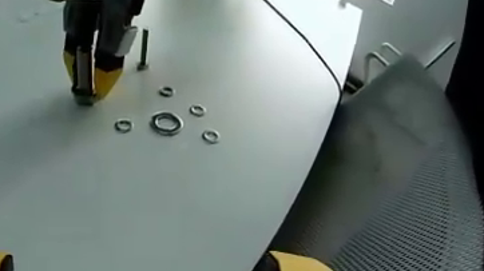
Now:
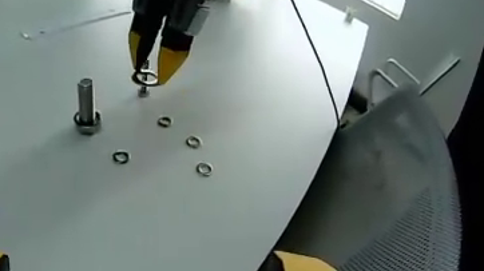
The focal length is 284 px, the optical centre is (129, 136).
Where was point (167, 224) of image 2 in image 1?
[173, 196]
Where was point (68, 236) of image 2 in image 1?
[68, 212]
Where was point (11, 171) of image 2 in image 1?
[5, 148]
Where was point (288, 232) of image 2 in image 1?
[298, 203]
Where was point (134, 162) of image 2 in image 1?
[134, 133]
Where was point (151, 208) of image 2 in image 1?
[155, 180]
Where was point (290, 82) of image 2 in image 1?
[288, 58]
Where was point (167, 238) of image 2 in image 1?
[174, 209]
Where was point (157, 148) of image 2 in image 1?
[157, 120]
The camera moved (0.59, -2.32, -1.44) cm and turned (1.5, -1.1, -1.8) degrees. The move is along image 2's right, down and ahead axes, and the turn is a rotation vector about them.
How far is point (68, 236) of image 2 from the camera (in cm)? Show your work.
Match in image 1: (68, 212)
Lens distortion: too large to triangulate
Estimated depth ≈ 24.2 cm
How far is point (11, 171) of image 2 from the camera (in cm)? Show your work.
Match in image 1: (5, 148)
Lens distortion: too large to triangulate
Estimated depth ≈ 29.3 cm
